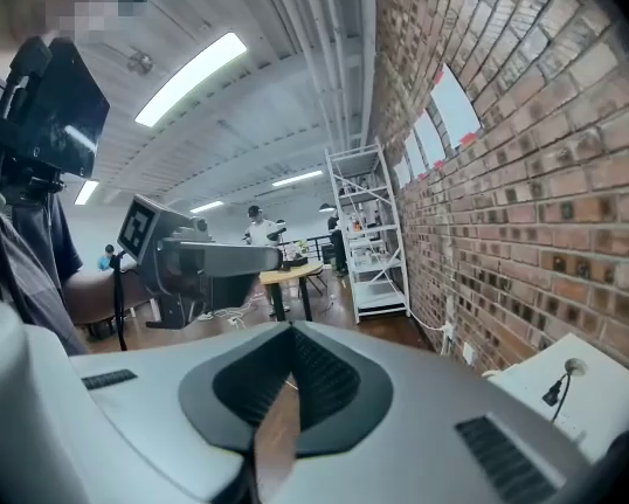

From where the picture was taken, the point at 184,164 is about 2.65m away.
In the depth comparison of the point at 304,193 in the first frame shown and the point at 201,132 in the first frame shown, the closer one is the point at 201,132 in the first frame shown.
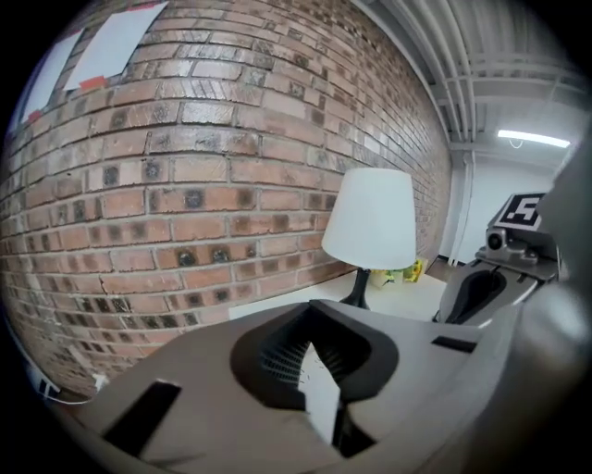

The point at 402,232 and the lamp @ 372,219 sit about 0.06m from each other.
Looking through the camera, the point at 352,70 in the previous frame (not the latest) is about 1.36m away.
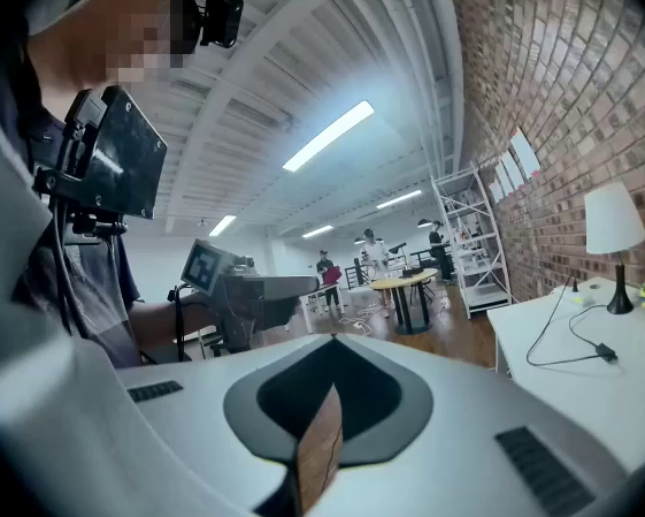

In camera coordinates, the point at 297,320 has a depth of 3.91m.
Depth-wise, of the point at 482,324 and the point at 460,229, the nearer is the point at 482,324.
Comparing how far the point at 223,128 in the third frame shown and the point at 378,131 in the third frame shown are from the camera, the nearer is the point at 223,128 in the third frame shown.
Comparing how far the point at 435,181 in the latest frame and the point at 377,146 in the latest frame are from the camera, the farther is the point at 377,146 in the latest frame.
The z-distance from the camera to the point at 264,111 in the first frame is 2.00m.
